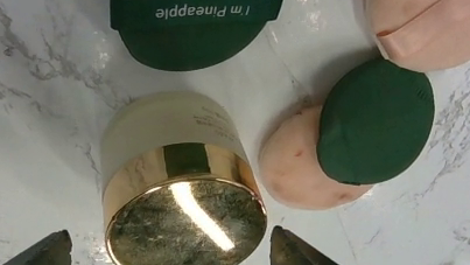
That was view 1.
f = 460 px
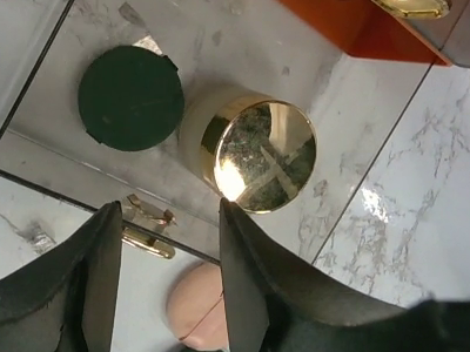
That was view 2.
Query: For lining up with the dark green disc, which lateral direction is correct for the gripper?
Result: left
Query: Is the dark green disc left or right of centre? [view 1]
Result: right
